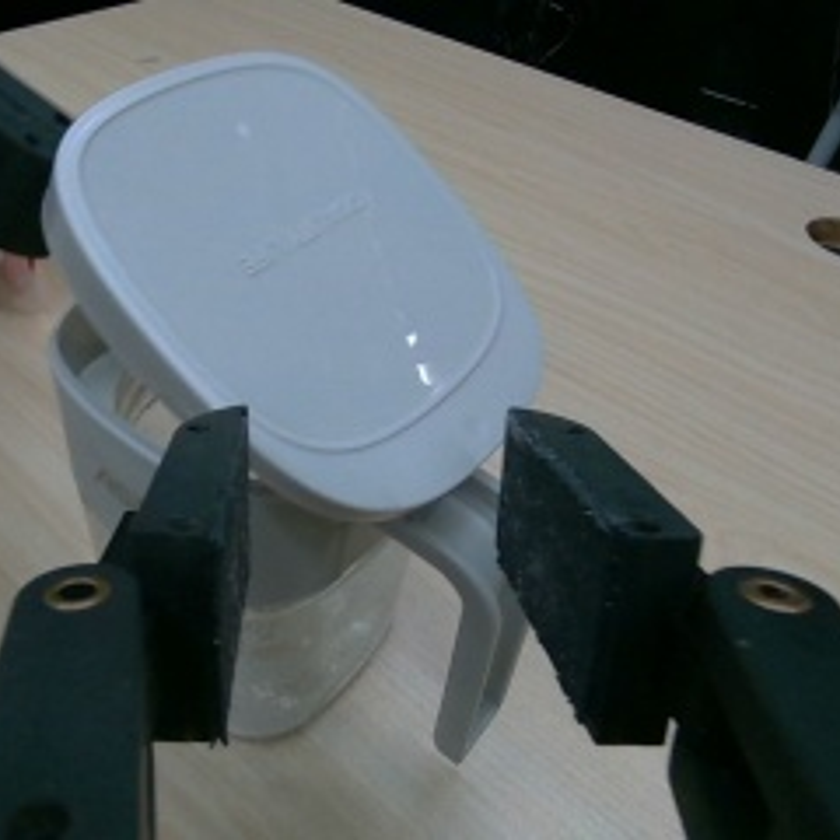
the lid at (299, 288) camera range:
14.1 centimetres
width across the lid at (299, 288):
9.4 centimetres
